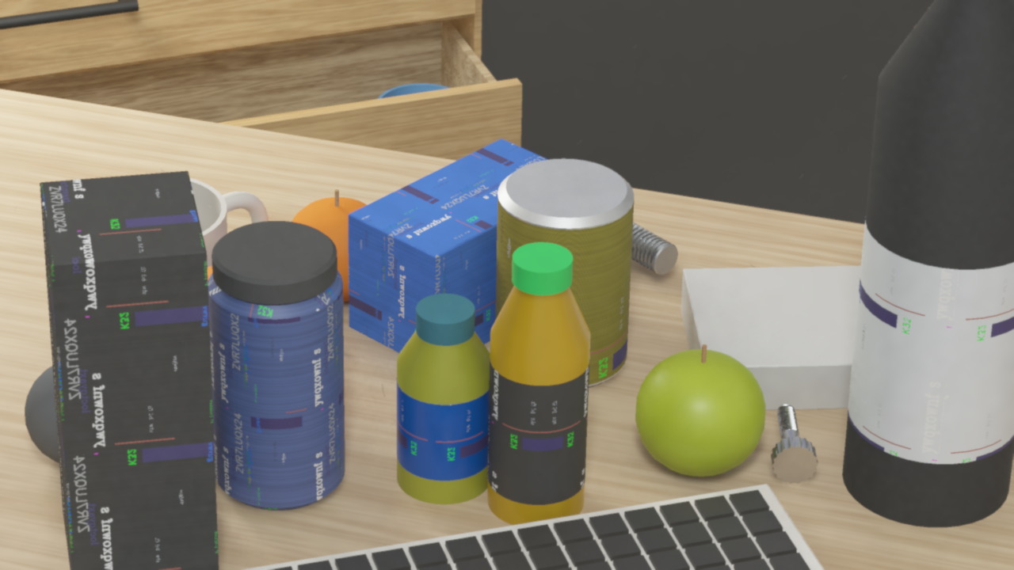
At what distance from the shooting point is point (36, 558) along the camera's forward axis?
4.979 ft

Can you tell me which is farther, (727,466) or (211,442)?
(727,466)

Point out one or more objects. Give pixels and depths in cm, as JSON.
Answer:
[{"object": "bolt", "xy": [792, 450], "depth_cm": 157.5}, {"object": "box", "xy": [131, 371], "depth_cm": 142.3}]

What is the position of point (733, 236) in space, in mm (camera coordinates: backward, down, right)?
(-1810, -29, 136)

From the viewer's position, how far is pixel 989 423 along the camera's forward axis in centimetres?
152.9

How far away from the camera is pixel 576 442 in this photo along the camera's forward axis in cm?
153.0

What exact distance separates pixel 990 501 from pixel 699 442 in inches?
6.09

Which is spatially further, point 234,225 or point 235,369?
point 234,225

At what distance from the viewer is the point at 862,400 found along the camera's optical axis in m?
1.54

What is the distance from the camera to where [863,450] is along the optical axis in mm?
1555

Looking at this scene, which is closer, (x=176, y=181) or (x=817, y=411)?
(x=176, y=181)

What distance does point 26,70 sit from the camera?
104.95 inches

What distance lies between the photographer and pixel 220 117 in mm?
2835

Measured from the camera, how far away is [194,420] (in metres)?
1.44

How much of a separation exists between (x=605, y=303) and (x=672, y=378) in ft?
0.28

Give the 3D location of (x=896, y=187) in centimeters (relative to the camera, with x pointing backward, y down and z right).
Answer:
(-147.0, -4.8, 19.0)

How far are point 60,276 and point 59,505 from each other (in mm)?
208

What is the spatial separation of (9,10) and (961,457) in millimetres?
1326
